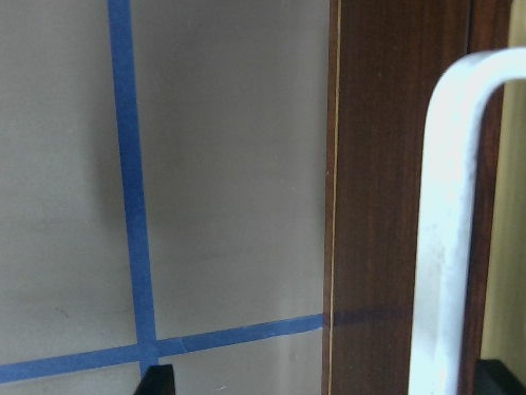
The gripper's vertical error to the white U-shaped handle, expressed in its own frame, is 8.8 centimetres up.
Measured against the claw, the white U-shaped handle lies right.
